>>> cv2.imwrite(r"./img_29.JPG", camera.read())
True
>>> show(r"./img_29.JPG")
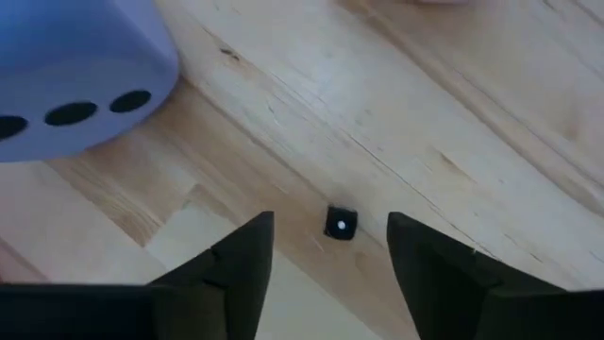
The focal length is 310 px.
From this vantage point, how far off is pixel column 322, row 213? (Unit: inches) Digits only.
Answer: 6.0
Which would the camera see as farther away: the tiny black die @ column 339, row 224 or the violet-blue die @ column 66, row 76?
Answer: tiny black die
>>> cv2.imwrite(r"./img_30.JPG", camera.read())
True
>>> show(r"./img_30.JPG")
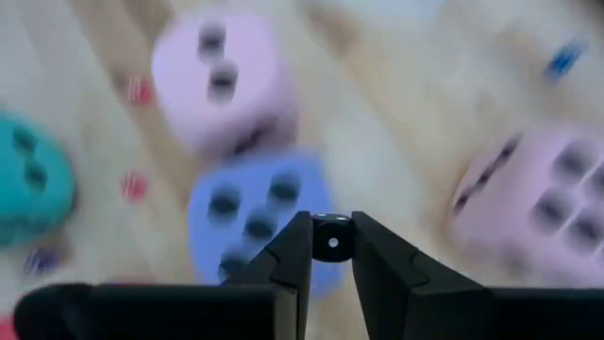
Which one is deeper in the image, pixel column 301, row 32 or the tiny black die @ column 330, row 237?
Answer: pixel column 301, row 32
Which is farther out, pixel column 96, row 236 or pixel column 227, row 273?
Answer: pixel column 96, row 236
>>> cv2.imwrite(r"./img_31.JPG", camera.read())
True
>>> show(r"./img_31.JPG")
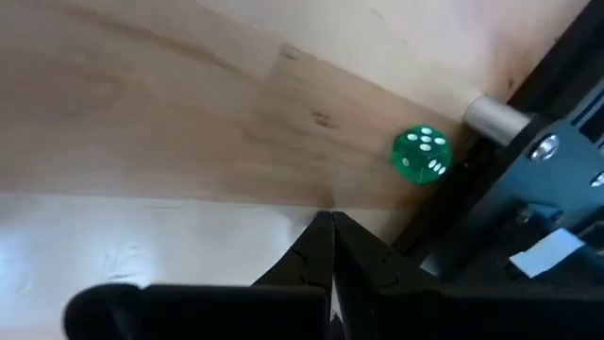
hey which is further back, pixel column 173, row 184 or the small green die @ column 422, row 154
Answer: small green die @ column 422, row 154
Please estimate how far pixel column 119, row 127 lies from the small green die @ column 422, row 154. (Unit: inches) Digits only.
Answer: 3.4
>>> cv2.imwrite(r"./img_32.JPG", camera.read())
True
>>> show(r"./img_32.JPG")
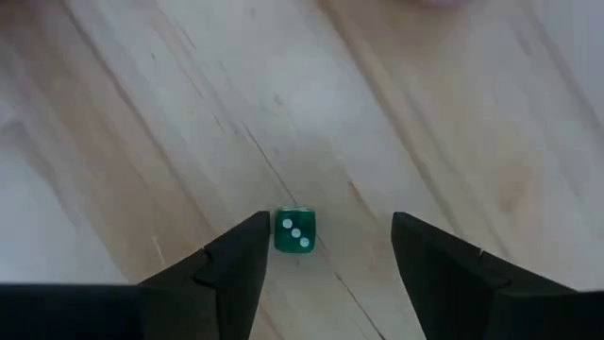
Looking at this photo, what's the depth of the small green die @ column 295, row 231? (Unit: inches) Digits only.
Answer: 4.2
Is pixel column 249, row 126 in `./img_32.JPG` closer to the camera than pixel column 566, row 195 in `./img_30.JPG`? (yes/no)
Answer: Yes
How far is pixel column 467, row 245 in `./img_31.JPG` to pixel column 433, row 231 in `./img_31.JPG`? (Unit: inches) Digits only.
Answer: 0.6
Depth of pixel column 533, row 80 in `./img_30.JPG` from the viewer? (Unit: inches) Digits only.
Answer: 10.4
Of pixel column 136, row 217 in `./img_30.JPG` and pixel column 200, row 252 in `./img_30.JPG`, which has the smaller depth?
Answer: pixel column 200, row 252 in `./img_30.JPG`
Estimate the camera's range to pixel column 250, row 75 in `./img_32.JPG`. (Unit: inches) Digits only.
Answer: 4.5
